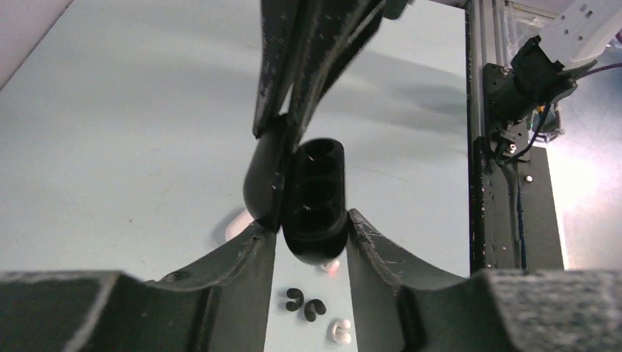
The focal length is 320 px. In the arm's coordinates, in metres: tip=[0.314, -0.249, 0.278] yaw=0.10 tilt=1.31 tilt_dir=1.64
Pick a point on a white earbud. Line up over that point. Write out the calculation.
White earbud: at (342, 325)
Where the gripper would land: (309, 216)
Gap right in the image: about 0.064 m
Gap up in the image: about -0.049 m
Image right, in the arm's axes = (cos(yaw), sin(yaw)) = (cos(0.10), sin(0.10)) = (0.995, 0.100)
Image up, in the arm's axes = (-sin(yaw), cos(yaw)) = (-0.100, 0.995)
Move = gap right * image right + gap up * image up = 0.064 * (0.995, 0.100) + (-0.049) * (-0.100, 0.995) = (0.069, -0.042) m
Target = tip + move = (0.314, -0.249) + (0.069, -0.042) = (0.383, -0.291) m
Length of the move = sqrt(0.069^2 + (-0.042)^2) = 0.081 m
Lined up before the move (within 0.02 m)? 0.081 >= 0.02, so no
